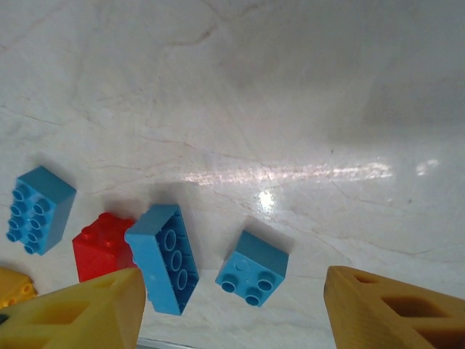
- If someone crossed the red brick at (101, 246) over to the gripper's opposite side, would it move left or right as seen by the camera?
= right
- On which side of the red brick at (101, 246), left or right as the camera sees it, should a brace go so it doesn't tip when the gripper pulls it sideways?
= right
